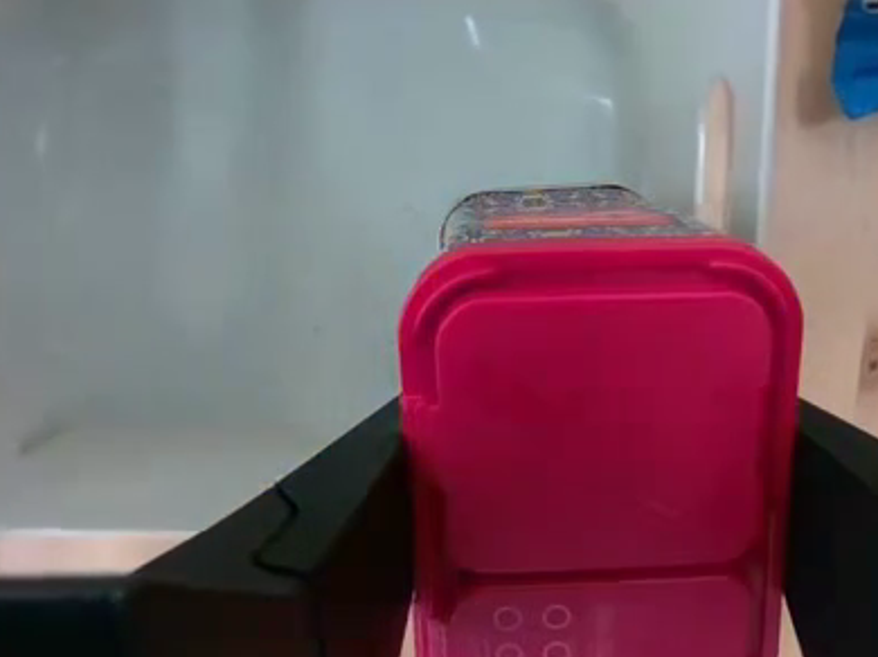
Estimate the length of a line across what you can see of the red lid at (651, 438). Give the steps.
Real size ≈ 4.5 cm
Edge pixels: (404, 438), (793, 438)
Size in the image = 793 - 404 = 389 px
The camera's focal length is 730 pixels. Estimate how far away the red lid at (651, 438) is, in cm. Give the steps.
Depth = focal length * real size / size in the image = 730 * 4.5 / 389 = 8.4 cm
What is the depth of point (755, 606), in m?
0.088
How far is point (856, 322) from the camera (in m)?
0.207
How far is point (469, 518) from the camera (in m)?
0.085
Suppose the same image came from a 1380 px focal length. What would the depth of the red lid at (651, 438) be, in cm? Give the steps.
Depth = focal length * real size / size in the image = 1380 * 4.5 / 389 = 16.0 cm
